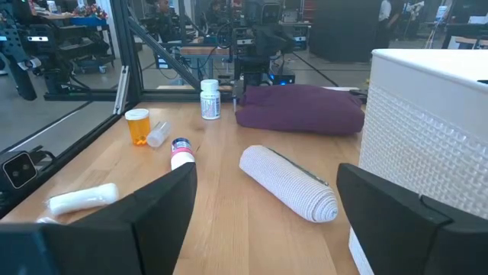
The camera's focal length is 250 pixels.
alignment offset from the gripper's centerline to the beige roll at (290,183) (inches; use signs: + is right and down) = (2.0, 4.6)
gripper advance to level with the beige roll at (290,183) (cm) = 19.1
